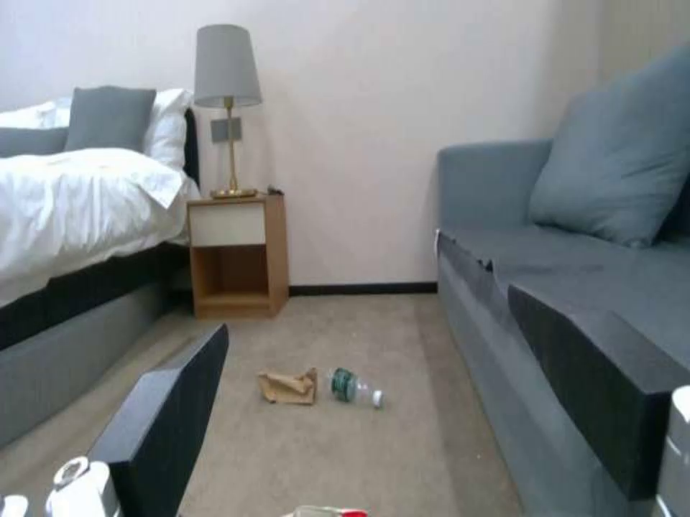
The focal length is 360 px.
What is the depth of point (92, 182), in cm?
116.5
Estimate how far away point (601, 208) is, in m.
1.06
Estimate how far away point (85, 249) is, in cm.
107.9
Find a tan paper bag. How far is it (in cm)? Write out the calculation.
Pixel: (279, 388)
Edge pixels: (259, 386), (316, 386)
Span in pixels = 316 - 259 = 57 px
True span ≈ 17.1 cm
Distance from the camera = focal length · true span / span in pixels = 360 · 17.1 / 57 = 108.0 cm
